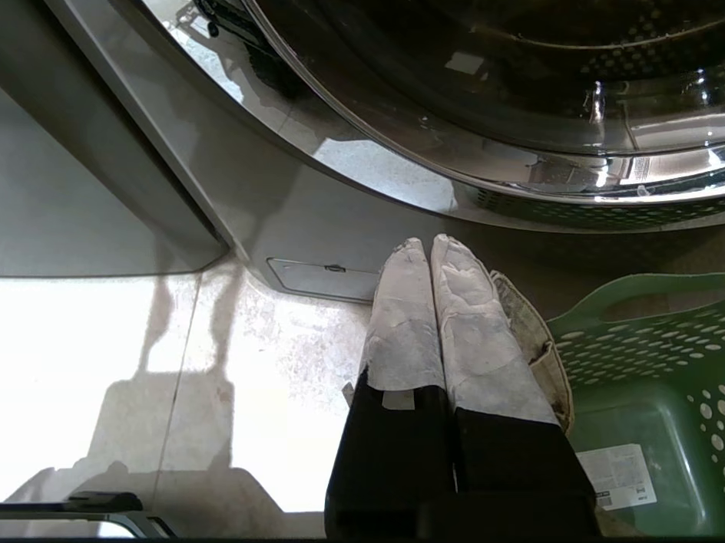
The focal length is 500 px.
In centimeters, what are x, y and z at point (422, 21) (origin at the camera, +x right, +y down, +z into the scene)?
(3.1, -13.0, 26.1)

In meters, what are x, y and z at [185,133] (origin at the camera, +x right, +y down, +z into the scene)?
(-0.128, -0.100, 0.375)

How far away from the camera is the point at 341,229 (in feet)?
1.57

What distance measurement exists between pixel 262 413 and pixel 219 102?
461 mm

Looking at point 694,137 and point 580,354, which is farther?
point 580,354

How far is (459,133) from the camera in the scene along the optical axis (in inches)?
12.81

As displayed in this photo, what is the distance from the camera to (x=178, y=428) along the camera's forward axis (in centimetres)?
67.7

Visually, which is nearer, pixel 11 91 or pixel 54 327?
pixel 11 91

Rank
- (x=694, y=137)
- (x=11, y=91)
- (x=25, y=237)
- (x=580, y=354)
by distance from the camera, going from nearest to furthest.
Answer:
(x=694, y=137) → (x=11, y=91) → (x=580, y=354) → (x=25, y=237)

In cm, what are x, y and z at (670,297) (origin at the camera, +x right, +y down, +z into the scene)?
(23.6, 2.0, 37.2)

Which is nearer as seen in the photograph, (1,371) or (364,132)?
(364,132)

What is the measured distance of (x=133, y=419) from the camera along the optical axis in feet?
2.25

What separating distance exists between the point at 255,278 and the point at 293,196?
13.25 inches

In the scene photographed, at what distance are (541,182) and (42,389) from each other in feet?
2.31

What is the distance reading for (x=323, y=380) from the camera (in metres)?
0.69

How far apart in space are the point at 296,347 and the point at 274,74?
18.58 inches

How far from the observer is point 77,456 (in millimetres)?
672

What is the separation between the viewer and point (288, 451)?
658 mm

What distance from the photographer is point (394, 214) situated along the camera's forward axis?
1.403 ft

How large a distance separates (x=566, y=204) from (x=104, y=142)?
0.40 metres

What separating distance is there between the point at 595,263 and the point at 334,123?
0.31 meters

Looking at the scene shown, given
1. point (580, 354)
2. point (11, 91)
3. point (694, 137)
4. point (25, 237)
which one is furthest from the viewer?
point (25, 237)

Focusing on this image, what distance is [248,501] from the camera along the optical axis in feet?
2.09
